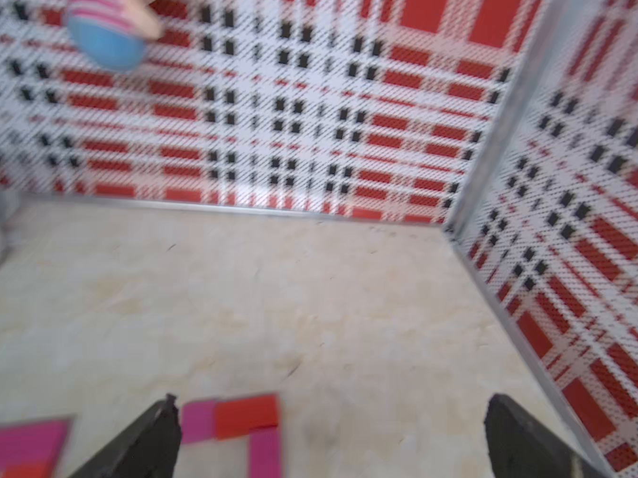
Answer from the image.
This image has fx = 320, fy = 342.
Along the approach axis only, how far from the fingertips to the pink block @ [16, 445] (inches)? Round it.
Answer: 4 in from the fingertips.
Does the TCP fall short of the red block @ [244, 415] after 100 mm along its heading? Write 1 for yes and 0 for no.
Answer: 1
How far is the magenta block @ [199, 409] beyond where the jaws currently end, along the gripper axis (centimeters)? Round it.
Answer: Around 16 cm forward.
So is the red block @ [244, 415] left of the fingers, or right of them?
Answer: Left, that's it.
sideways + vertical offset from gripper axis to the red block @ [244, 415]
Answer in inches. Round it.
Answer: The alignment correction needed for the red block @ [244, 415] in the tool frame is 3 in to the left and 8 in down.
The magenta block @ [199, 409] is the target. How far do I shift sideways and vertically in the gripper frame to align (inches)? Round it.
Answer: The in-plane displacement from the gripper axis to the magenta block @ [199, 409] amounts to 5 in to the left and 8 in down.
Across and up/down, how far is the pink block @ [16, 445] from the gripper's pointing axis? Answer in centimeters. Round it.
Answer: The sideways and vertical offset from the gripper's axis to the pink block @ [16, 445] is 26 cm to the left and 17 cm down.
